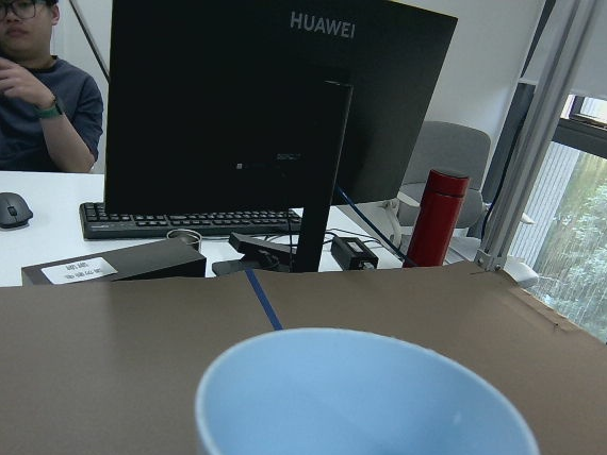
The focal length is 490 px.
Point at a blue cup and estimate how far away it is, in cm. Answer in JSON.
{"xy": [325, 419], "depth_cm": 17.5}
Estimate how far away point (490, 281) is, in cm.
71.0
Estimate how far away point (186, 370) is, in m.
0.441
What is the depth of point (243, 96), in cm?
64.3
